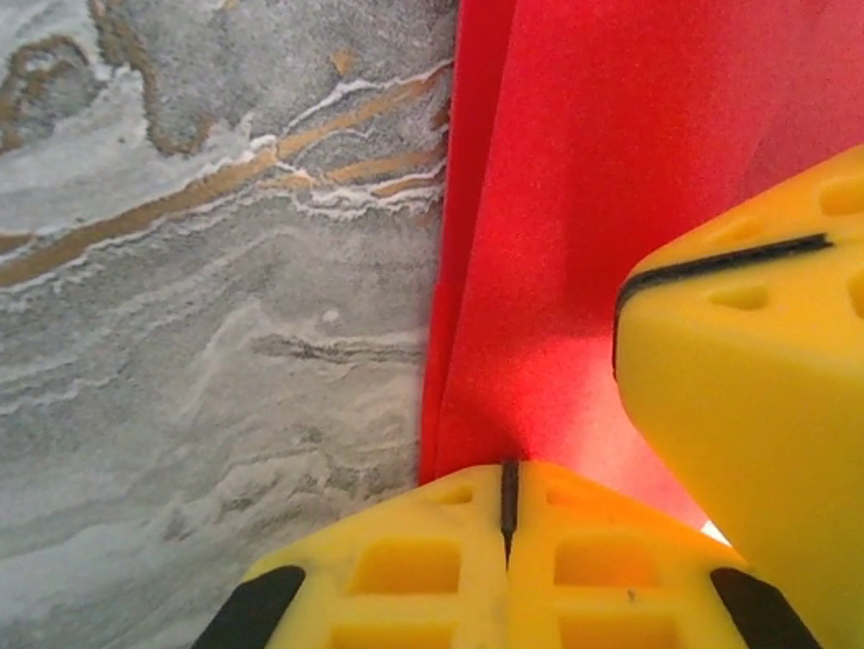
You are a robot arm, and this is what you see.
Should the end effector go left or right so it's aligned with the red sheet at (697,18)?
right
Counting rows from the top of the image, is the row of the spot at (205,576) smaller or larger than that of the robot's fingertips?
larger
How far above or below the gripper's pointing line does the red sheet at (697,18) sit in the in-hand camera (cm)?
up: 6.3 cm
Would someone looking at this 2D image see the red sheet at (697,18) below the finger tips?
no
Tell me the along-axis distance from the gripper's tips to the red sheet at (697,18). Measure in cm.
2.4 cm
